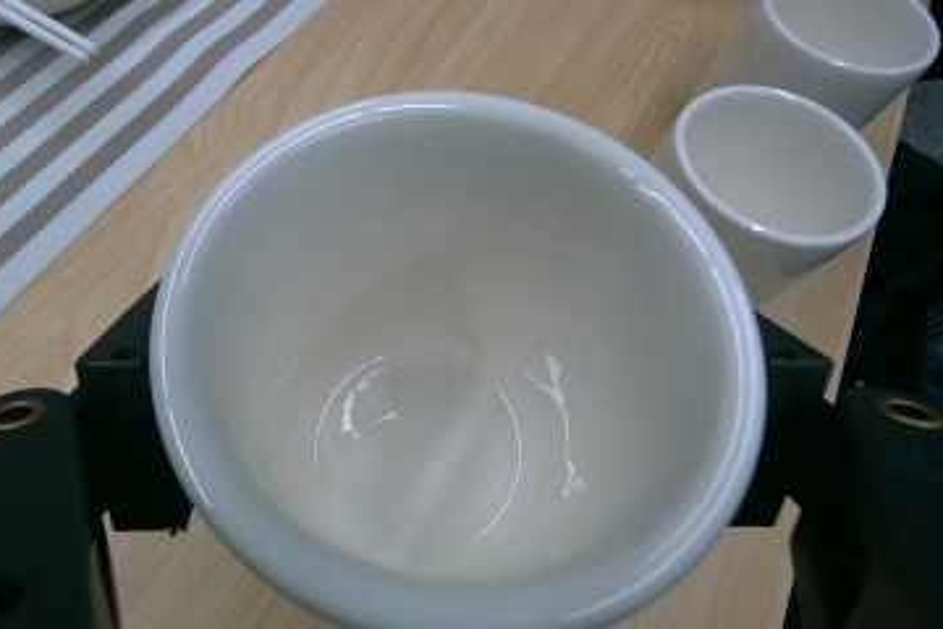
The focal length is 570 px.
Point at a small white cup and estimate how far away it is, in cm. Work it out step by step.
Position in the image: (768, 163)
Opposite edges: (716, 91), (833, 255)
Span in the image = √((833 - 716)² + (255 - 91)²) = 201 px
Physical span ≈ 6.3 cm
Distance = focal length × physical span / span in the image = 570 × 6.3 / 201 = 17.9 cm
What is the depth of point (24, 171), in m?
0.239
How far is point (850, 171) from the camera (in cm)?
17.4
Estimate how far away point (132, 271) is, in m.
0.221
